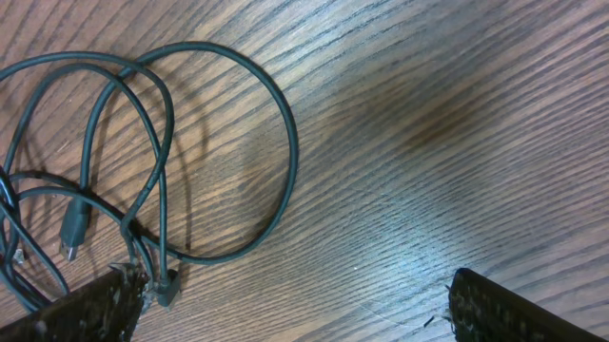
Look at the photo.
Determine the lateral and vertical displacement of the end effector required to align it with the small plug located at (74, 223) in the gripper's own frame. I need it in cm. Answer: 13.9 centimeters left, then 3.7 centimeters down
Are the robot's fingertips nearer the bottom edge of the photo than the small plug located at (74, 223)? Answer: yes
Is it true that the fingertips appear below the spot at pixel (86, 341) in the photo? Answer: no
